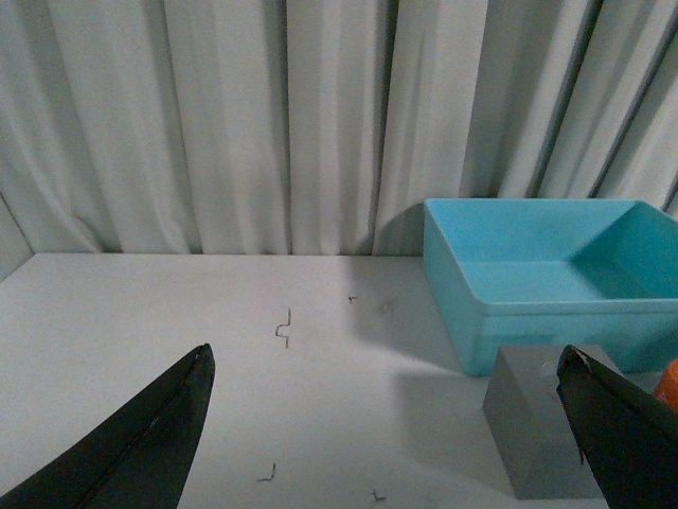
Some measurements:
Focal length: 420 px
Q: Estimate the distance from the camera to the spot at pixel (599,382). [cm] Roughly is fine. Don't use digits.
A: Nine centimetres
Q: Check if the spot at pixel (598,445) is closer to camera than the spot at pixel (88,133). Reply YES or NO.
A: YES
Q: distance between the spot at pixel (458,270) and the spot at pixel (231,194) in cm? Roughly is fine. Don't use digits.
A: Thirty-two centimetres
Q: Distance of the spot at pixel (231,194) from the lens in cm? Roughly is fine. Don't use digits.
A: Fifty-seven centimetres
